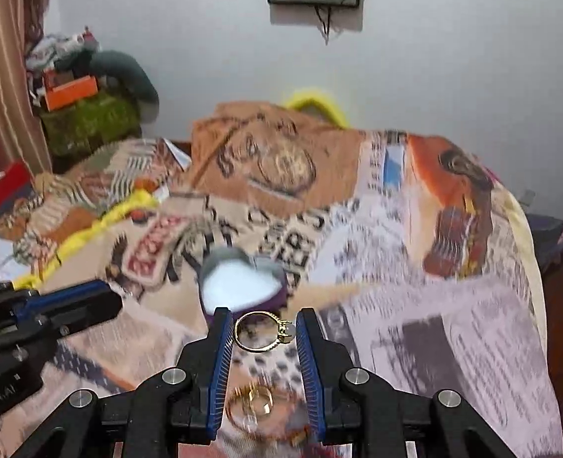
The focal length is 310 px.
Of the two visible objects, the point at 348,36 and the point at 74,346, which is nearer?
the point at 74,346

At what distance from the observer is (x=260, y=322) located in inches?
12.62

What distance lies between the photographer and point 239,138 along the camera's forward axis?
24.97 inches

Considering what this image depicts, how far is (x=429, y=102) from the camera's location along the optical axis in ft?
3.931

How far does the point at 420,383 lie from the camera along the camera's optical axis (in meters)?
0.233

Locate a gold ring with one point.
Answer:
(263, 332)

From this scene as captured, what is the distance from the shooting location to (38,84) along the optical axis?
118.0 cm

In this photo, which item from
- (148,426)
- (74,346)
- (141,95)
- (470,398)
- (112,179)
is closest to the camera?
(148,426)

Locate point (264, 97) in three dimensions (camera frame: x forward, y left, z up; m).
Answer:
(1.425, 0.077, 0.652)

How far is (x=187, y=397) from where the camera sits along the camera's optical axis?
2.72 inches

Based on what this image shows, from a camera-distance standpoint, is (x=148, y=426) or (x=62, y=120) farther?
(x=62, y=120)

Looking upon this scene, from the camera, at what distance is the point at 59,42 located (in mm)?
1197

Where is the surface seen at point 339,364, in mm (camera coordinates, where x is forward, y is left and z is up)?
(84, -18, -40)

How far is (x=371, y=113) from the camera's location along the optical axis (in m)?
1.323

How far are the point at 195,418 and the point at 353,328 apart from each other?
0.757 ft

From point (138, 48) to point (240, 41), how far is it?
64.6 cm

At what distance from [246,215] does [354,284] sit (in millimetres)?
291

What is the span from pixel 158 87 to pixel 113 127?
34.4 cm
